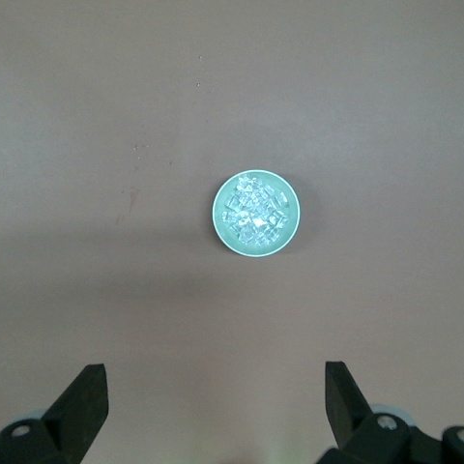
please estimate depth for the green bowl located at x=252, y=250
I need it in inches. The green bowl located at x=252, y=250 sits about 23.7 inches away.
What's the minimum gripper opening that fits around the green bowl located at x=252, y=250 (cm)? Somewhere near 13.6 centimeters.
